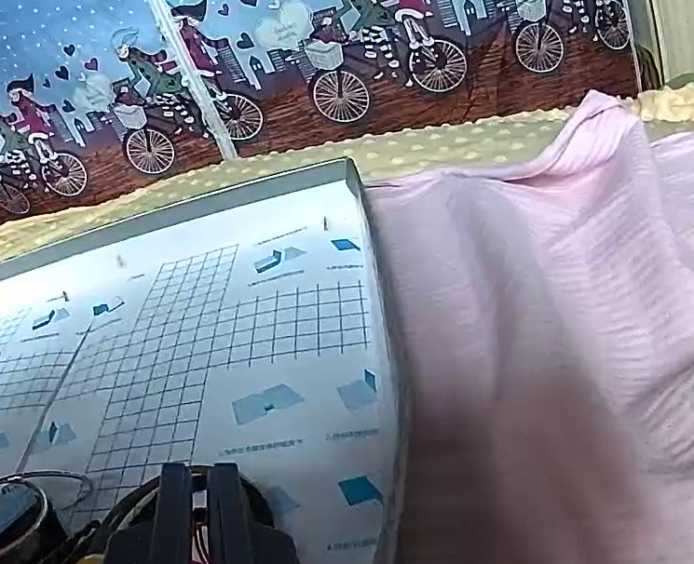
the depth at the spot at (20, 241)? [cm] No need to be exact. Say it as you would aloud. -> Forty-seven centimetres.
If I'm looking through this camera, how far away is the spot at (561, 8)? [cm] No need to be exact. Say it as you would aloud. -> Eighty-four centimetres.
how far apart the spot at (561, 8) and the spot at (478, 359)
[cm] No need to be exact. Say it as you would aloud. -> Eighty-seven centimetres.
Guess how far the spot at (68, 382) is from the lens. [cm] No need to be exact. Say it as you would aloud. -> Twenty-six centimetres.
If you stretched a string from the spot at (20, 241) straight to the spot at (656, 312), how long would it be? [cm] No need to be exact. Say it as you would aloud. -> Fifty-one centimetres.
